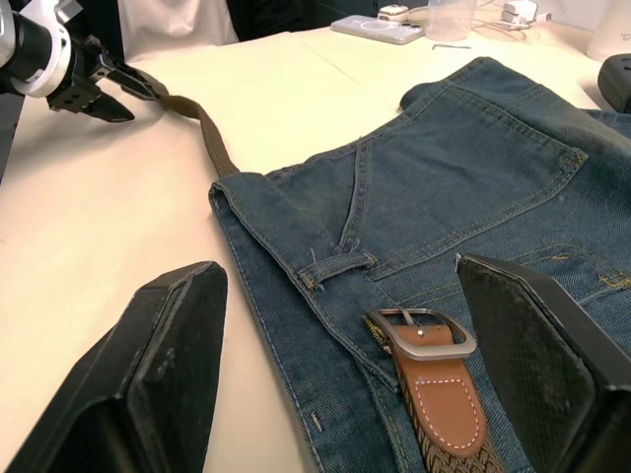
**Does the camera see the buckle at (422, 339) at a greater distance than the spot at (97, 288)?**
No

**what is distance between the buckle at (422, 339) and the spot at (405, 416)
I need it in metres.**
About 0.034 m

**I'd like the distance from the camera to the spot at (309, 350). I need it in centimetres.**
About 18.2 cm

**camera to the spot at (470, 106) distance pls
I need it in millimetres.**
About 364 mm

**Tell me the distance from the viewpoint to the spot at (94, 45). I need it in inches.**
About 13.9 in

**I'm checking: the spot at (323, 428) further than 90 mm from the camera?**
Yes

